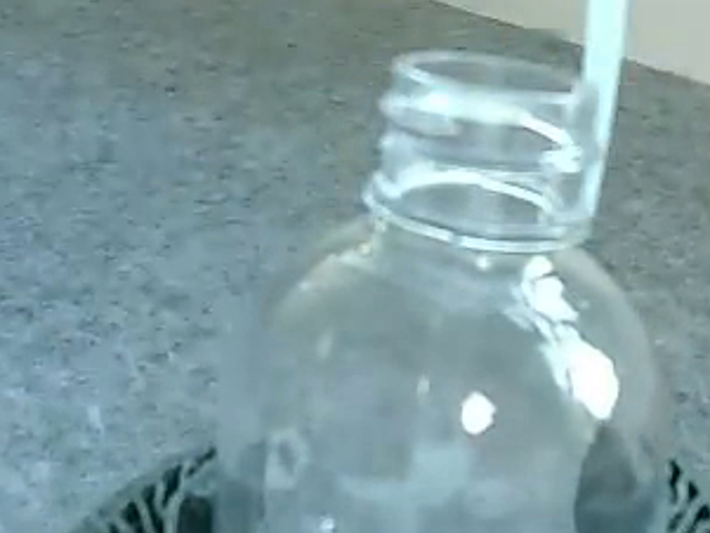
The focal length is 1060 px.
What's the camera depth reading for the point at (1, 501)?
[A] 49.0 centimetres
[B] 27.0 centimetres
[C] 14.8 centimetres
[B] 27.0 centimetres
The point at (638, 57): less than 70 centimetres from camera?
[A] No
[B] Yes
[B] Yes
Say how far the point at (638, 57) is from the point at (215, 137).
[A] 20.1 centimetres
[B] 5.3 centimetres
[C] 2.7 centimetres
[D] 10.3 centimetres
[A] 20.1 centimetres
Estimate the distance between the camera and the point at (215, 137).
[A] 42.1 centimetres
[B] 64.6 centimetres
[A] 42.1 centimetres
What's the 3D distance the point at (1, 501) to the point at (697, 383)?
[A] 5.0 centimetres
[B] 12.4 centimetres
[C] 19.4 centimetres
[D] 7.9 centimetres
[C] 19.4 centimetres
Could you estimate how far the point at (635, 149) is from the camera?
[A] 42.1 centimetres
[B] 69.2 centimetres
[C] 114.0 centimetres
[A] 42.1 centimetres
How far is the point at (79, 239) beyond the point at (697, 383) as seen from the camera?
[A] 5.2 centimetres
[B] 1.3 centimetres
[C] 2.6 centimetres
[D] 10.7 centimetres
[A] 5.2 centimetres
